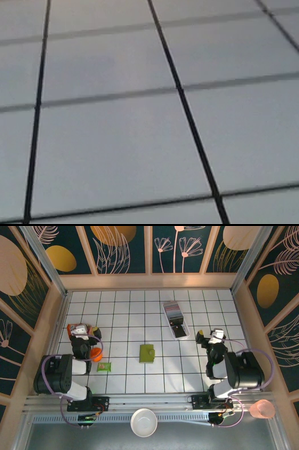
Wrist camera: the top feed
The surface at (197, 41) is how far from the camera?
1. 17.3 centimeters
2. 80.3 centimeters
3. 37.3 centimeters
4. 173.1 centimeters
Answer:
3
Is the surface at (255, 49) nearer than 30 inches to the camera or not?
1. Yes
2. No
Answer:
1
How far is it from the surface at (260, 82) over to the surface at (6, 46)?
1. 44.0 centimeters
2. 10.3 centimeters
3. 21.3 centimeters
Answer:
3
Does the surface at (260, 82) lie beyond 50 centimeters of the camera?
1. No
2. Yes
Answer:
1
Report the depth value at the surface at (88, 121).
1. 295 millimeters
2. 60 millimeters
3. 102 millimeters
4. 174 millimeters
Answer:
1
